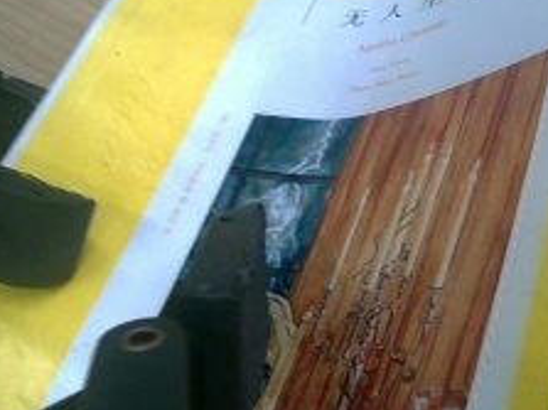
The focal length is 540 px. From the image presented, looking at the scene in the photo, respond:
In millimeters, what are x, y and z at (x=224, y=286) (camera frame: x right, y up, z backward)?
(-7, -11, -75)

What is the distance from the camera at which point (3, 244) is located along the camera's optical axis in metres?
0.12

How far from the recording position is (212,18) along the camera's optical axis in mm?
158

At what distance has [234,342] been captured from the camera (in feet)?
0.24

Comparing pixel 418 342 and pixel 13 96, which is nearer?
pixel 418 342

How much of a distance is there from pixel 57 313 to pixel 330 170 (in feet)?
0.23

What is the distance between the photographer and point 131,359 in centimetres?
6.5

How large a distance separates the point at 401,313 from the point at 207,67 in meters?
0.09

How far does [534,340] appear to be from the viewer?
0.07 m

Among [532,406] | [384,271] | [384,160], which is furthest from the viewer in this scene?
[384,160]

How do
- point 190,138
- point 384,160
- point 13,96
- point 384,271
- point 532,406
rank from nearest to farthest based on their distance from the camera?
point 532,406
point 384,271
point 384,160
point 190,138
point 13,96

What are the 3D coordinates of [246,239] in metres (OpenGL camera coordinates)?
(-0.004, -0.006, -0.087)

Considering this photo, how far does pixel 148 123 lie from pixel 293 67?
0.04 metres

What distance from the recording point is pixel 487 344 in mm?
71

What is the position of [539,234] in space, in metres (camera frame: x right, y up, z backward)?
(0.038, -0.004, -0.073)

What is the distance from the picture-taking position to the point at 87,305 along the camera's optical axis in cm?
11.3

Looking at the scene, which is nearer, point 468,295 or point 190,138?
point 468,295

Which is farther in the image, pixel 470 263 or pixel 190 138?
pixel 190 138

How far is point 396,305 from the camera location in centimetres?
8.2

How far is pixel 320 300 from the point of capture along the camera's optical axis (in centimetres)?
9.5

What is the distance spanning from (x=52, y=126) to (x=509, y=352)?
127 millimetres

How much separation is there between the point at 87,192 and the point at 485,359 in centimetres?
10.5
